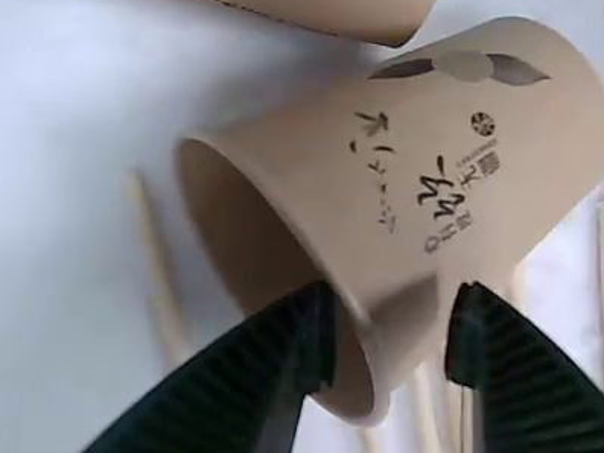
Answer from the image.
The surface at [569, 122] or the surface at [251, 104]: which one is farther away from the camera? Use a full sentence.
Of the surface at [569, 122] and the surface at [251, 104], the camera is farther from the surface at [251, 104].

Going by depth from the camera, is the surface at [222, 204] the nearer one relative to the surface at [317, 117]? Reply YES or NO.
NO.

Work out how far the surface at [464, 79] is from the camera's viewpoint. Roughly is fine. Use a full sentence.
The z-distance from the camera to the surface at [464, 79] is 0.15 m.

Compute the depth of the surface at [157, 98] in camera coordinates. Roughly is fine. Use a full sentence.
The estimated depth of the surface at [157, 98] from the camera is 0.20 m.

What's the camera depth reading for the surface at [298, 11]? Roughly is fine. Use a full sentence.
From where the picture was taken, the surface at [298, 11] is about 0.18 m away.

